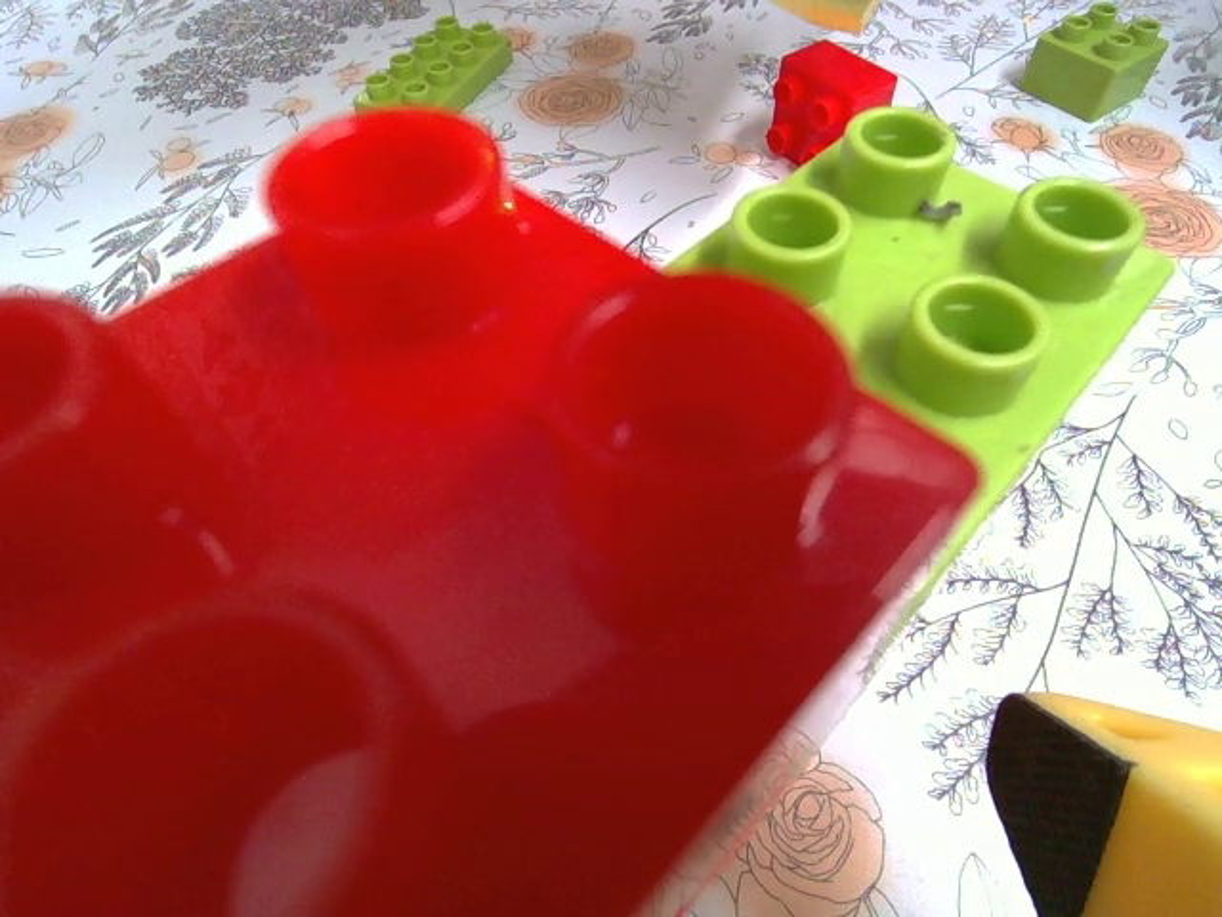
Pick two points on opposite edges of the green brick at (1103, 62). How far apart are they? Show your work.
True span ≈ 4.1 cm
Endpoints: (1045, 34), (1147, 83)
Span in the image = √((1147 − 1045)² + (83 − 34)²) = 113 px
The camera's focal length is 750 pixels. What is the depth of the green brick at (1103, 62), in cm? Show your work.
Distance = focal length × true span ÷ span in the image = 750 × 4.1 ÷ 113 = 27.2 cm
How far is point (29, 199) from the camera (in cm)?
24.8
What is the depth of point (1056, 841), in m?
0.081
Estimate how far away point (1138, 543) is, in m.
0.164
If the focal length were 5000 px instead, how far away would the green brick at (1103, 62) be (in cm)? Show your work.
Distance = focal length × true span ÷ span in the image = 5000 × 4.1 ÷ 113 = 181.4 cm
